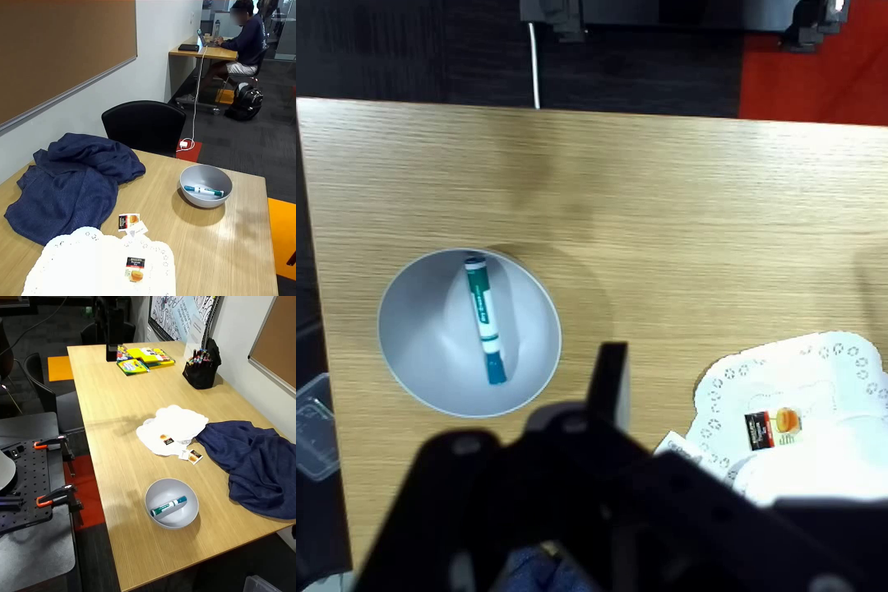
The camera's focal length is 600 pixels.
The depth of the spot at pixel column 331, row 313 is 66.6 centimetres.
The depth of the long light tan wooden table at column 679, row 212 is 60.5 centimetres.
The depth of the spot at pixel column 843, row 454 is 64.9 centimetres.
